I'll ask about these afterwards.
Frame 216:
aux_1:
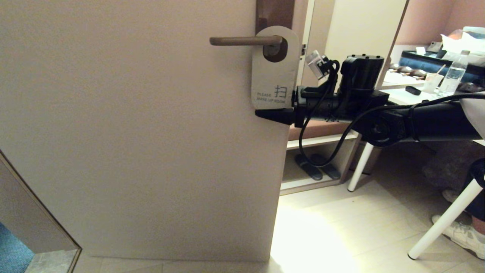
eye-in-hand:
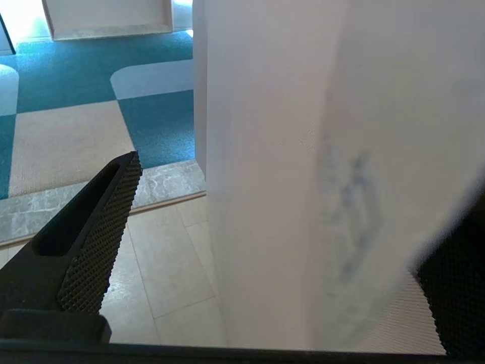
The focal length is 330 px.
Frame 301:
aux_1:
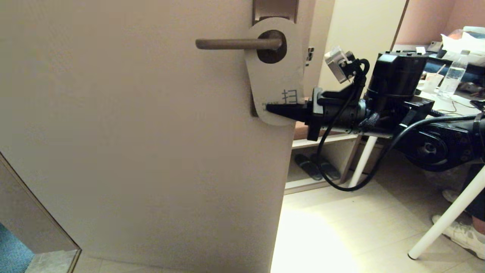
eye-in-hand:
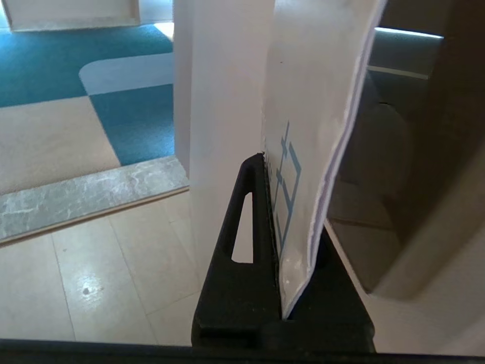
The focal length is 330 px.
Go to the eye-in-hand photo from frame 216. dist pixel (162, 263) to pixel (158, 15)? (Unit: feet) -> 8.2 ft
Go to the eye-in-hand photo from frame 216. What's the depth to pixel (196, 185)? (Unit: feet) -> 4.5 ft
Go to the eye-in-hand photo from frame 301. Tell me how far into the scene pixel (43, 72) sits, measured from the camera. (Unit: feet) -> 6.5 ft
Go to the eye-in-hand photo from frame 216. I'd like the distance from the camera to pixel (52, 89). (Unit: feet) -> 6.4 ft
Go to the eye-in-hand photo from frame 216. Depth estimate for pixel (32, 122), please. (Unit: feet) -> 5.5 ft
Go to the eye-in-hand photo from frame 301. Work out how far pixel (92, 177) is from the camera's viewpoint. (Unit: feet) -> 4.4 ft
